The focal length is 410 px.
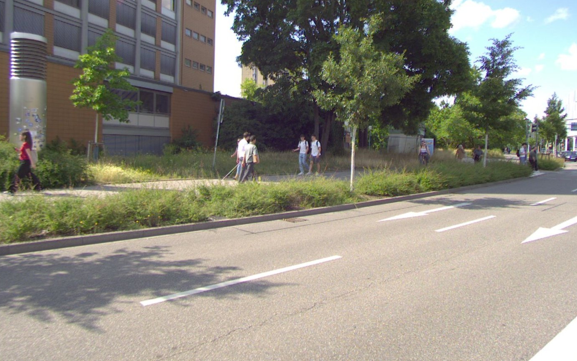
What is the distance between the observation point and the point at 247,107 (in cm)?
3247

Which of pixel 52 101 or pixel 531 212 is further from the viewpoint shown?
pixel 52 101

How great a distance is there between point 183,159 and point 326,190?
959 cm

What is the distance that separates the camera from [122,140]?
23682mm

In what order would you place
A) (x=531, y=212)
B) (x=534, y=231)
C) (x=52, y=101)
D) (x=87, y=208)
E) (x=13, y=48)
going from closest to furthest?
(x=87, y=208), (x=534, y=231), (x=531, y=212), (x=13, y=48), (x=52, y=101)

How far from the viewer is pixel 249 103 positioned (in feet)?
107

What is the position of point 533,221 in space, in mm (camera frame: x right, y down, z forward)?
(5228, 825, 9182)

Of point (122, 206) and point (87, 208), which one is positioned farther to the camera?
point (122, 206)

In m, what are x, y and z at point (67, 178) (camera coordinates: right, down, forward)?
(-6.45, -0.06, 11.73)

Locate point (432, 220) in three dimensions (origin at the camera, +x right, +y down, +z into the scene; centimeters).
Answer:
(312, 83, 923)

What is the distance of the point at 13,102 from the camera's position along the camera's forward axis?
11.4 m

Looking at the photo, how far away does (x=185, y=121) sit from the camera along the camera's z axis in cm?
2860

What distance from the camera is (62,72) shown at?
19.7 m

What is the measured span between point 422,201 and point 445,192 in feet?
10.8

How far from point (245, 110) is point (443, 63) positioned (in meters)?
14.4

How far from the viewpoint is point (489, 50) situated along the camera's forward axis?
2064 centimetres

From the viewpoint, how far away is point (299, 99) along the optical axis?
2312 cm

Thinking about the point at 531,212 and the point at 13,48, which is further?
the point at 13,48

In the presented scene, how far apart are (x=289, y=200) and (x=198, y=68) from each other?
148 feet

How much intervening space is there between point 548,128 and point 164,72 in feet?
124

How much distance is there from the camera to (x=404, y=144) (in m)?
38.4

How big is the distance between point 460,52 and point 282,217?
1878cm

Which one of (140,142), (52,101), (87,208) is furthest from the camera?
(140,142)
